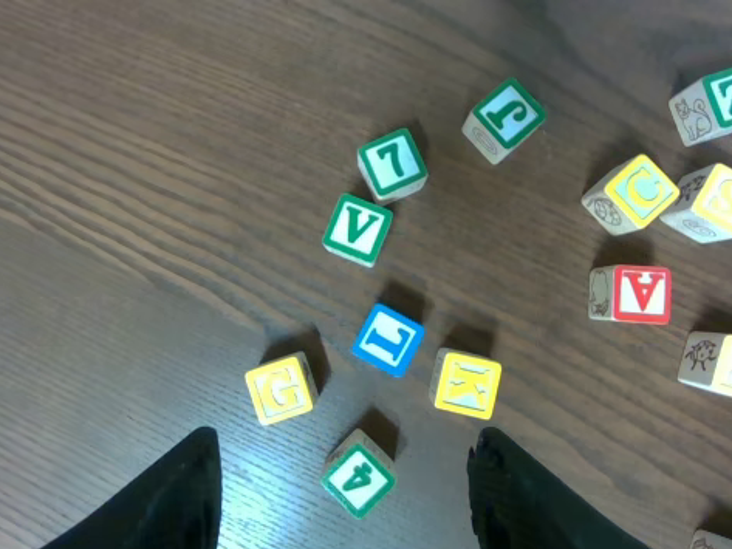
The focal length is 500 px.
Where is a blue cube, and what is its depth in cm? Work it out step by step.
Location: (390, 337)
Edge pixels: (362, 326), (414, 354)
Apparent span = √((414 − 362)² + (354 − 326)²) = 59 px
Actual span ≈ 3.1 cm
Depth = focal length × actual span ÷ apparent span = 500 × 3.1 ÷ 59 = 26.3 cm
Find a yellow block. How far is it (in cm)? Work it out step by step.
Location: (280, 381)
Edge pixels: (253, 399), (312, 379)
Apparent span = √((312 − 253)² + (399 − 379)²) = 62 px
Actual span ≈ 3.3 cm
Depth = focal length × actual span ÷ apparent span = 500 × 3.3 ÷ 62 = 26.6 cm
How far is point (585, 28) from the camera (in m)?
0.298
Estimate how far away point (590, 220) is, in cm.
29.2
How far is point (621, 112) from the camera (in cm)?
29.4
